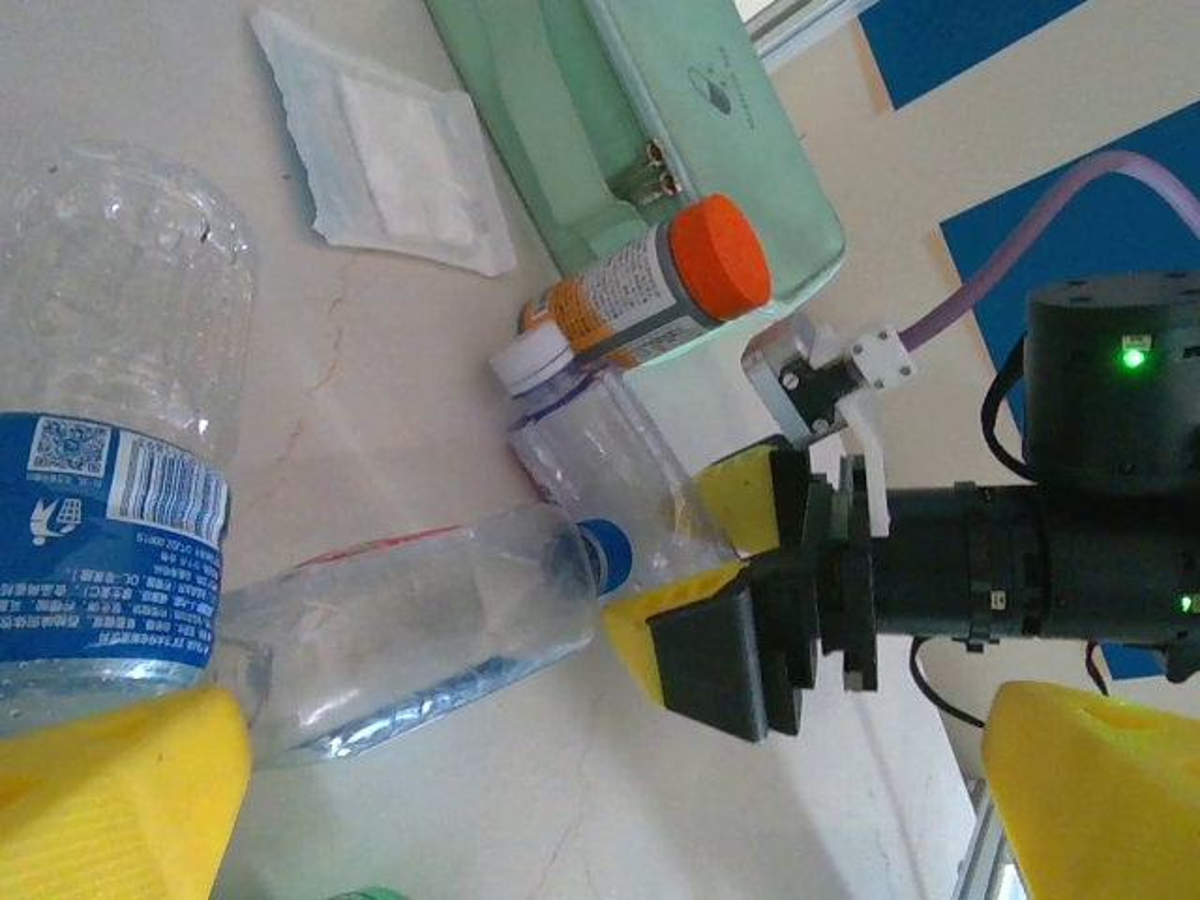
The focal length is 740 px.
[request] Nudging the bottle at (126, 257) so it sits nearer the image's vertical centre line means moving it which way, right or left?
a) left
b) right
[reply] b) right
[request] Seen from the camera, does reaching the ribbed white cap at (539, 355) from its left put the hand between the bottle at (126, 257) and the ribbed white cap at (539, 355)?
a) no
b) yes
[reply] b) yes
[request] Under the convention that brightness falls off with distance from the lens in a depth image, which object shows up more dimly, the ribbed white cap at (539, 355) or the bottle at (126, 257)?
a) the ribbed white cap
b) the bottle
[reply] a) the ribbed white cap
